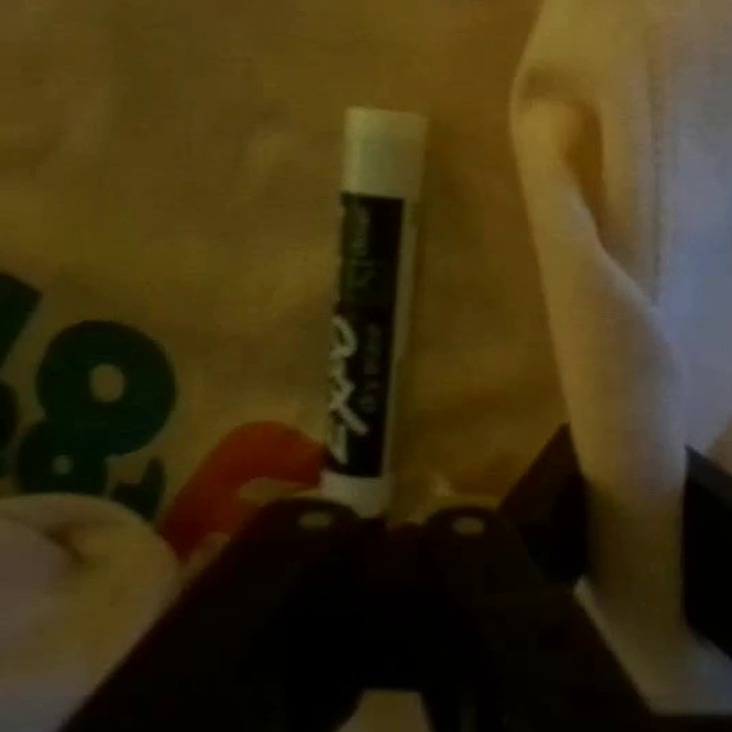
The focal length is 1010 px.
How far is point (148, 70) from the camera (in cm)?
23.2
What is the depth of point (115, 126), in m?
0.234
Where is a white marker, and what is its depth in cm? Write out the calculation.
Pixel: (371, 305)
Endpoints: (334, 310), (406, 315)
Apparent span = sqrt((406 - 334)^2 + (315 - 310)^2) = 72 px
Physical span: about 1.6 cm
Depth = focal length * physical span / apparent span = 1010 * 1.6 / 72 = 22.4 cm
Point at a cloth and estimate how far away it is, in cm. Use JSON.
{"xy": [87, 138], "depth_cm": 23.4}
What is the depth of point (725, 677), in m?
0.132
